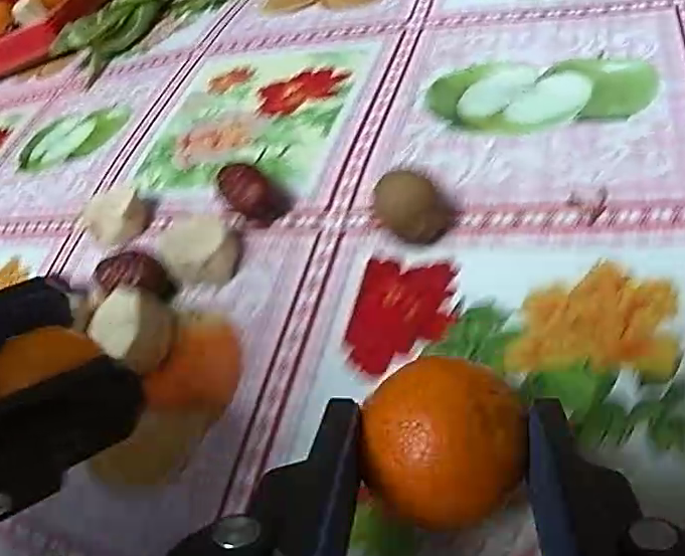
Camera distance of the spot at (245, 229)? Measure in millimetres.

~184 millimetres

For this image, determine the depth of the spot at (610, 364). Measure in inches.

~4.6 inches

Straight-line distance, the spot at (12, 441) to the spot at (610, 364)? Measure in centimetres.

~11.8 centimetres

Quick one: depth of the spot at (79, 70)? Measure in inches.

~12.9 inches

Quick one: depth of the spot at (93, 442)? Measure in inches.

~4.2 inches

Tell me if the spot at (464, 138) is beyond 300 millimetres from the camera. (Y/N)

N

